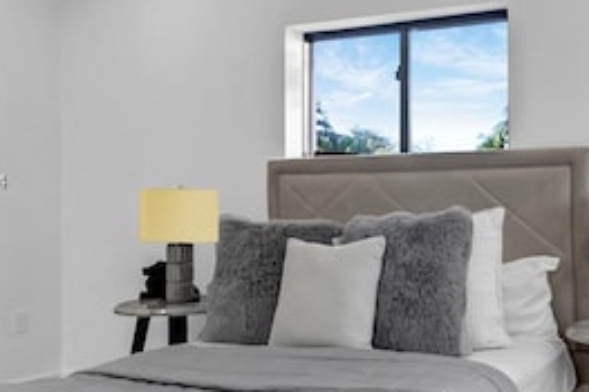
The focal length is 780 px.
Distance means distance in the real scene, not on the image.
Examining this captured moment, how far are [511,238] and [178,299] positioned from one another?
5.73 feet

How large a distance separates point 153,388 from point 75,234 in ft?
9.11

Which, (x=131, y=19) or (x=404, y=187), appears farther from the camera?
(x=131, y=19)

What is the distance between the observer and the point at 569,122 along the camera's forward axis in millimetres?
3345

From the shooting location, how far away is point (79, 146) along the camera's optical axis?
16.8 feet

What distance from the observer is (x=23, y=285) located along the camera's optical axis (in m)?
4.99

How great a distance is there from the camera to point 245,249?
3.33m

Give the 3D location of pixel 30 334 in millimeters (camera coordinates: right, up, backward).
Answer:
(-1530, -824, -5010)

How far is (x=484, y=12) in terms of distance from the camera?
147 inches

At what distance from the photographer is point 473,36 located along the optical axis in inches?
151

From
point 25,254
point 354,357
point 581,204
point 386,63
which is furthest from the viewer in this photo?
point 25,254

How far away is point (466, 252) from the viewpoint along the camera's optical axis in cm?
288

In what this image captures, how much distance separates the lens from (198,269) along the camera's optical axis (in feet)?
15.2

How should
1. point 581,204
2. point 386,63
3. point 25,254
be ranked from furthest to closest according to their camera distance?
point 25,254 > point 386,63 > point 581,204

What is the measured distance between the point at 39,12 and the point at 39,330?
194 centimetres

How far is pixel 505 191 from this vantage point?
3.42 meters

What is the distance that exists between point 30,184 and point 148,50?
1094 mm

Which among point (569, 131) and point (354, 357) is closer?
point (354, 357)

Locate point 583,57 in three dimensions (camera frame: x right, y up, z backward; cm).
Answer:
(129, 62, -330)

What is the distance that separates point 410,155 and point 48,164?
2.48 meters

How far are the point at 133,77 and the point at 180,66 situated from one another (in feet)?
1.14

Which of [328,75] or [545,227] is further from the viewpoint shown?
[328,75]

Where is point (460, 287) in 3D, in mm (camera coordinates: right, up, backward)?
(615, -340, -2814)
